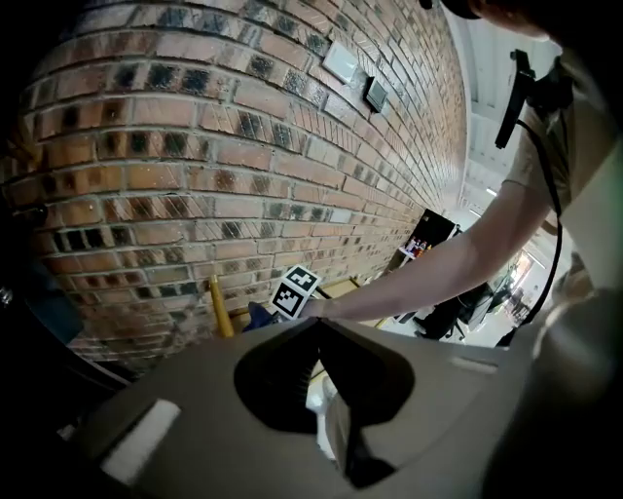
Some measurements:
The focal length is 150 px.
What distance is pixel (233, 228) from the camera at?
approximately 33.8 centimeters
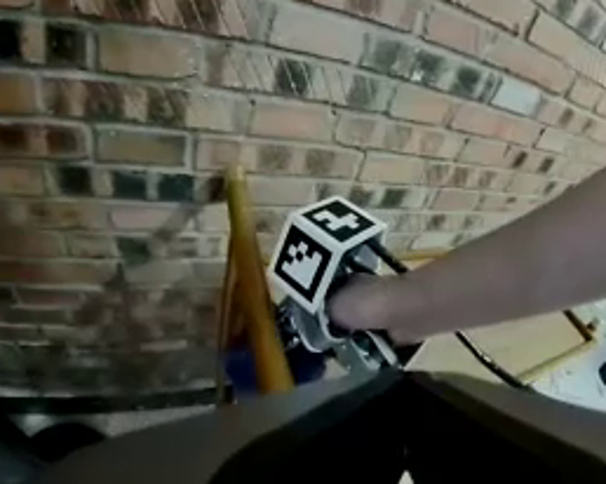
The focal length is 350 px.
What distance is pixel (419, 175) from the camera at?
approximately 59.1 centimeters
